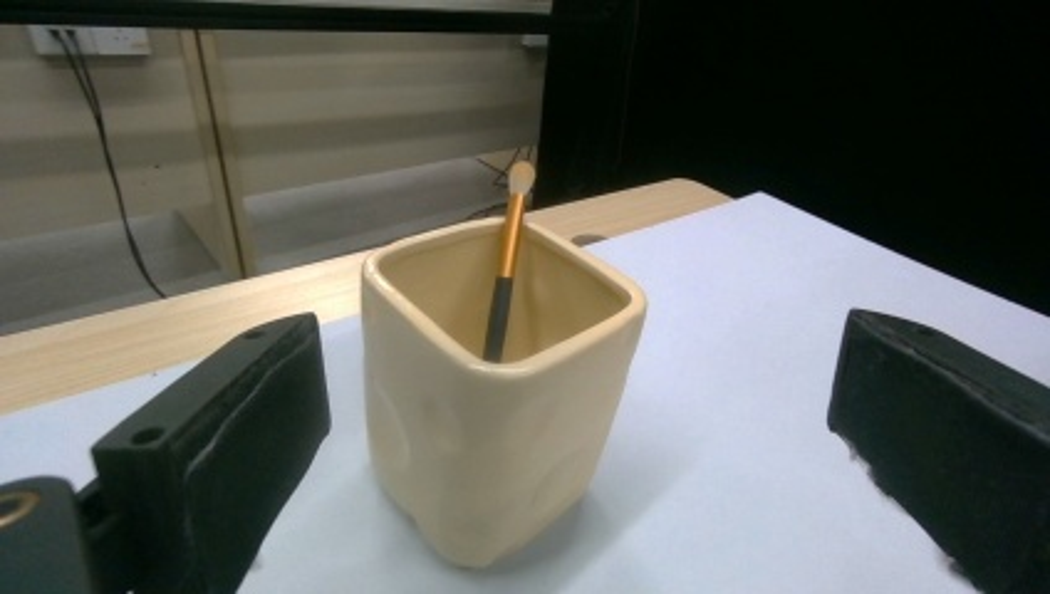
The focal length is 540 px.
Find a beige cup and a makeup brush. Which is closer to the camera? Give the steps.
Beige cup: pixel (486, 429), depth ≈ 16.0 cm
Makeup brush: pixel (523, 174), depth ≈ 22.4 cm
Compare the depths: 16.0 < 22.4
Answer: beige cup
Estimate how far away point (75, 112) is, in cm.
100.9
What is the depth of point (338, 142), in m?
1.420
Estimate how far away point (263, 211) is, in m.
1.542
